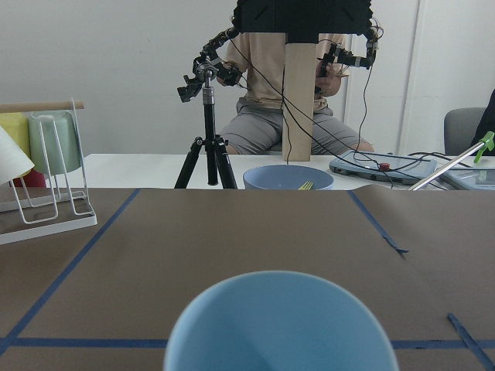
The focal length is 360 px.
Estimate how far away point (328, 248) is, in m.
0.470
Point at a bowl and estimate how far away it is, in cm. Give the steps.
Position in the image: (272, 177)
Opposite edges: (243, 177), (332, 177)
Apparent size = 332 − 243 = 89 px
Real size ≈ 19.6 cm
Depth = focal length × real size ÷ apparent size = 360 × 19.6 ÷ 89 = 79.3 cm
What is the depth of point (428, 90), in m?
2.484
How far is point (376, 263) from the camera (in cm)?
43.5
